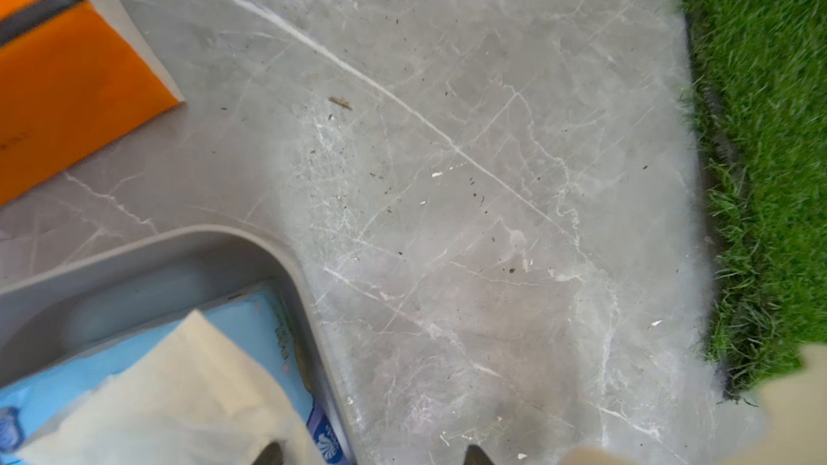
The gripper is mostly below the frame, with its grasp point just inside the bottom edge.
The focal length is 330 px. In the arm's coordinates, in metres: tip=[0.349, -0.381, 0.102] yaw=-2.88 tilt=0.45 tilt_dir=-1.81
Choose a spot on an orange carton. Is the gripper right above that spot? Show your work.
Orange carton: at (29, 75)
Going straight down, the gripper lands at: (330, 360)
Offset right in the image ≈ -0.092 m
Offset up in the image ≈ 0.104 m
Image right, in the arm's axes = (cos(yaw), sin(yaw)) = (cos(-2.88), sin(-2.88)) = (-0.966, -0.259)
Image up, in the arm's axes = (-sin(yaw), cos(yaw)) = (0.259, -0.966)
Move = offset right · image right + offset up · image up = -0.092 · (-0.966, -0.259) + 0.104 · (0.259, -0.966) = (0.116, -0.077) m
Target = tip + move = (0.349, -0.381) + (0.116, -0.077) = (0.465, -0.458) m
Distance to move = √(0.116² + (-0.077)²) = 0.139 m
Lined up (within 0.02 m)? 0.139 ≥ 0.02, so no
